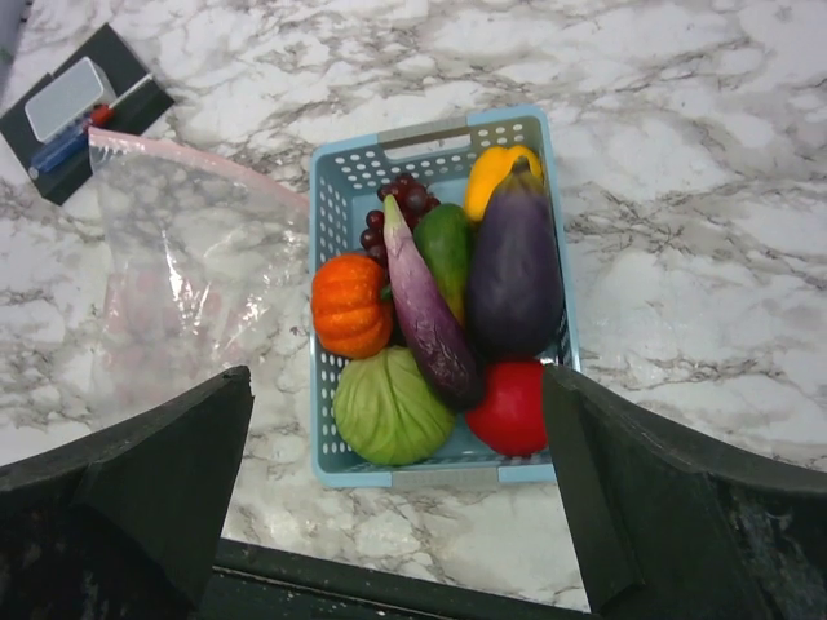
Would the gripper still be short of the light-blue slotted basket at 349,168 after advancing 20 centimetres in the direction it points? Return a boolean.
True
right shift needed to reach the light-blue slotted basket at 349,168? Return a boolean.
False
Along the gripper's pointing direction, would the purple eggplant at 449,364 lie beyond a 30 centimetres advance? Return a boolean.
False
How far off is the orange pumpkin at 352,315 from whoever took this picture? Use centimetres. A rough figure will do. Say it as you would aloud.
Thirty-eight centimetres.
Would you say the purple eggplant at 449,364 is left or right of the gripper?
Right.
